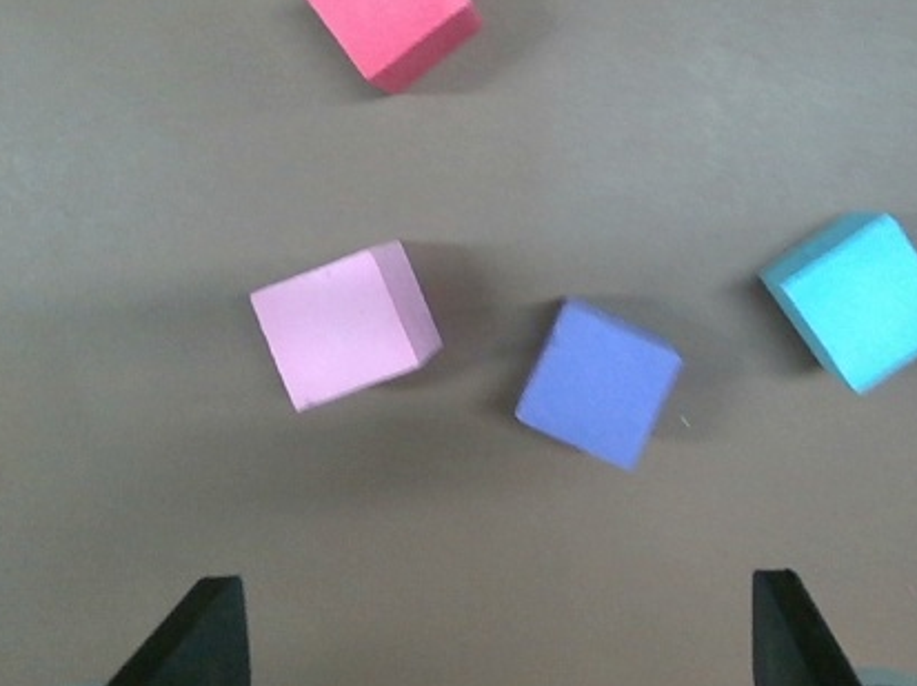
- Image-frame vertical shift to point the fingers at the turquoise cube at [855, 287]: up
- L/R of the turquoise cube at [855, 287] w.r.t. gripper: right
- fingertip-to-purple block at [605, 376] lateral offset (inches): right 1.4
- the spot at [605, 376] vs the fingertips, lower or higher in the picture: higher
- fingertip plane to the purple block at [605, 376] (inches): 9.1
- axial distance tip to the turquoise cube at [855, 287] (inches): 9.0
